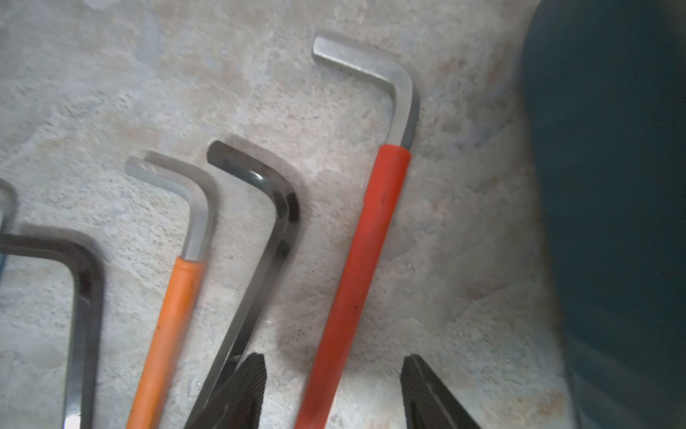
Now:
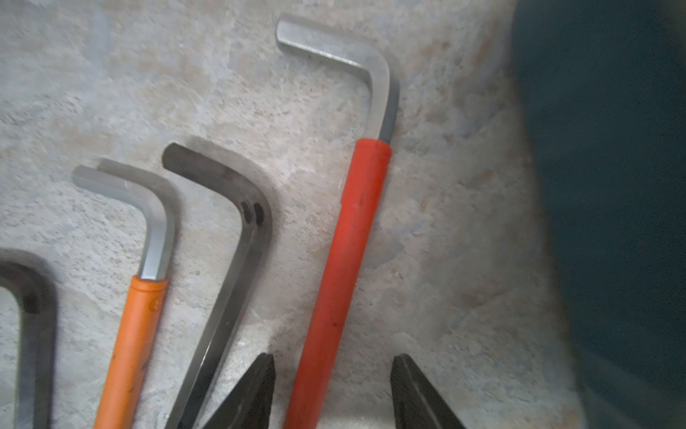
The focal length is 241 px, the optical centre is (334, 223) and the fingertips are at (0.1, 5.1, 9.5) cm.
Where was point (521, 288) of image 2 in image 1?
[519, 283]
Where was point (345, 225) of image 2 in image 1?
[367, 221]
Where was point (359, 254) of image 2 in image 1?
[378, 248]
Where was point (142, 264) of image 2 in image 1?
[186, 247]
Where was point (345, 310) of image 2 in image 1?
[363, 297]
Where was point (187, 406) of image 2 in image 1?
[220, 375]
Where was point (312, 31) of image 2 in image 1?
[345, 47]
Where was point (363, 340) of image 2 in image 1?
[377, 323]
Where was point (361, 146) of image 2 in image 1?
[384, 151]
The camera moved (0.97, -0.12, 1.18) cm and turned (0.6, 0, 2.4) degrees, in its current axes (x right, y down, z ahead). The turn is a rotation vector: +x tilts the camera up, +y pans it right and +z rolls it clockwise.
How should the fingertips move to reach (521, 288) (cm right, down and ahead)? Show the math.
In image 1: (519, 283)
Lens distortion: small
Without the rotation = (519, 283) rotated by (-0.6, 0, -2.4) degrees = (522, 278)
Disparity in y = 278 − 288 = -10 px
Pixels from centre = 278 − 223 = 55 px
Depth = (focal length × move down − pixels from centre × move ahead) / disparity = (241 × (-0.12) − 55 × 1.18) / (-10) = (-28.92 − 64.9) / (-10) = -93.82 / (-10) = 9.4 cm
Right of the camera ≈ 7.3 cm
Down from the camera ≈ 2.3 cm
Offset = (right, down, depth) − fingertips = (7.3, 2.3, 9.4) − (0.1, 5.1, 9.5) = (7.2, -2.8, -0.1) cm
Between the fingers? no
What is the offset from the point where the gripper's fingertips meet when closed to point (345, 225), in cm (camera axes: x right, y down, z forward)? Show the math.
In image 1: (367, 221)
Lens distortion: small
Without the rotation = (367, 221) rotated by (-0.6, 0, -2.4) degrees = (367, 222)
Disparity in x = 367 − 345 = 22 px
Pixels from centre = 367 − 334 = 33 px
Depth = (focal length × move right − pixels from centre × move ahead) / disparity = (241 × 0.97 − 33 × 1.18) / 22 = (233.77 − 38.94) / 22 = 194.83 / 22 = 8.9 cm
Right of the camera = (x − centre x) × depth / focal length = (345 − 334) × 8.9 / 241 = 0.4 cm
Down from the camera = (y − centre y) × depth / focal length = (225 − 223) × 8.9 / 241 = 0.1 cm
Offset = (right, down, depth) − fingertips = (0.4, 0.1, 8.9) − (0.1, 5.1, 9.5) = (0.3, -5.0, -0.6) cm
Between the fingers? no
